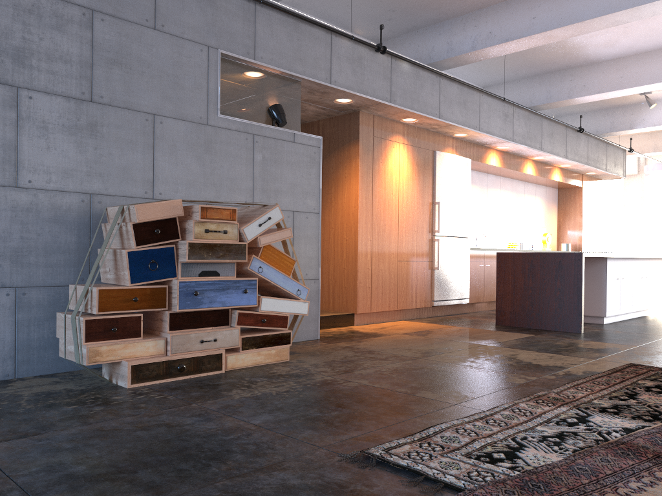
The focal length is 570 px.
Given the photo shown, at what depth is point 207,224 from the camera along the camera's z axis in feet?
13.8

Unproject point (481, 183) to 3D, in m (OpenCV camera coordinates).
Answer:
(2.27, -1.40, 10.34)

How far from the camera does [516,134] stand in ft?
30.0

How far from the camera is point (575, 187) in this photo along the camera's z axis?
1240 cm

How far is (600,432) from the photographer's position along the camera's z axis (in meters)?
2.83

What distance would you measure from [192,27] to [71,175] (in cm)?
171

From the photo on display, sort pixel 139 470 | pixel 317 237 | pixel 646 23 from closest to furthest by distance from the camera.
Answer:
pixel 139 470, pixel 317 237, pixel 646 23

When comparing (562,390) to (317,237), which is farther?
(317,237)

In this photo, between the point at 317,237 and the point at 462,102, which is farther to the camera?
the point at 462,102

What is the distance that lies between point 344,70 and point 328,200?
6.00 feet

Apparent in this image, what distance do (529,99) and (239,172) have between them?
20.6ft

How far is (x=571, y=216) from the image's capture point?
12.5m

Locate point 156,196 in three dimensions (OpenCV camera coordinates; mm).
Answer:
(-1644, -532, 4721)

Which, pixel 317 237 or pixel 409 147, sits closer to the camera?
pixel 317 237

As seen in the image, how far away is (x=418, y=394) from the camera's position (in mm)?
3650

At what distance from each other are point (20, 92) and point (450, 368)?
3.73m

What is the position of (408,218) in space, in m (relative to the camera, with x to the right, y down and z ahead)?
(0.74, -0.58, 7.94)

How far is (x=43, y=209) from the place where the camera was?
4101 mm

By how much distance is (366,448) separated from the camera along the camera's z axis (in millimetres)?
2618

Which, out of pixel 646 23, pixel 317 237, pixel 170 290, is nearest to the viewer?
pixel 170 290

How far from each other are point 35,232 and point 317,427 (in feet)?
8.49

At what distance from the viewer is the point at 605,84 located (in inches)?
349

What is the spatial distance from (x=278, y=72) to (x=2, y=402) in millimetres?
3835
